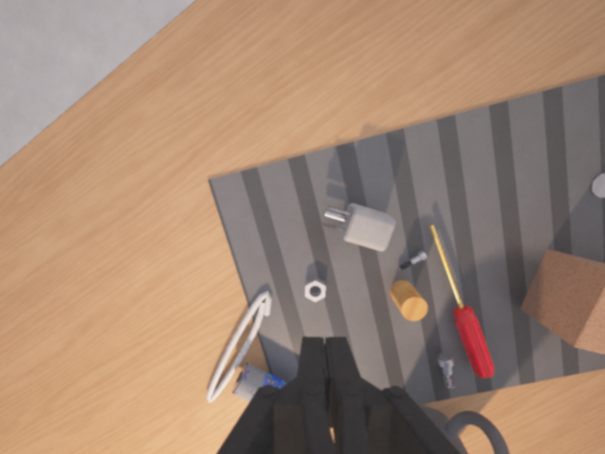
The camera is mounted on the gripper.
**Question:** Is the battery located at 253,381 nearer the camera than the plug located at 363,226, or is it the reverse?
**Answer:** The plug

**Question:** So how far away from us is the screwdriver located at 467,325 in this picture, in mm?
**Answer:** ~237 millimetres

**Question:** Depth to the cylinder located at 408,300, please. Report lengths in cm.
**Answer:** ~21.6 centimetres

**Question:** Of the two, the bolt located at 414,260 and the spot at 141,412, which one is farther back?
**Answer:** The spot at 141,412

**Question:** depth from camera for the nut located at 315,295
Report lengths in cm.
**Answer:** ~24.3 centimetres

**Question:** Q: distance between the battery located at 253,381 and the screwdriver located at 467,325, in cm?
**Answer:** ~17.9 centimetres

